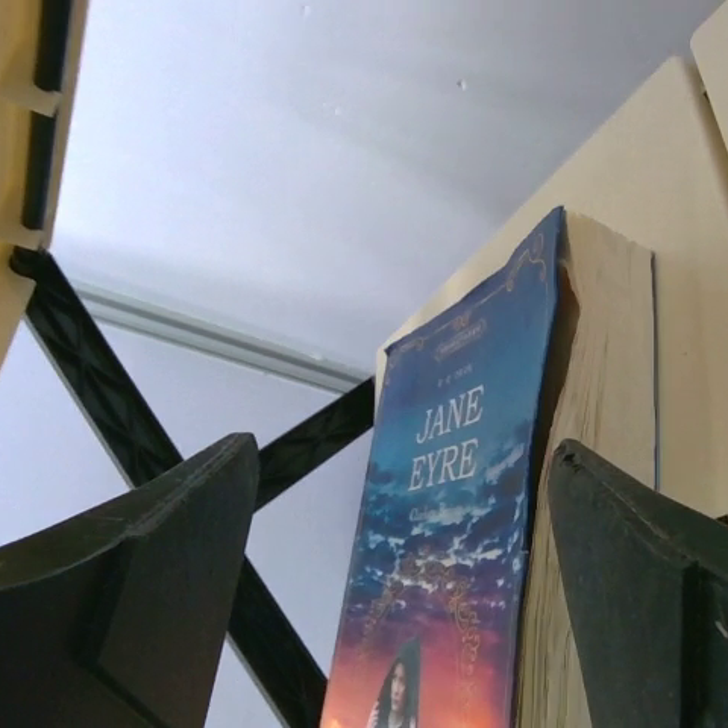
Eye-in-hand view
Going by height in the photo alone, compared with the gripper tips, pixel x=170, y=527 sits lower.
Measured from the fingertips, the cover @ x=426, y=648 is 9 cm away.
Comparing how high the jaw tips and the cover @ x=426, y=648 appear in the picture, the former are higher.
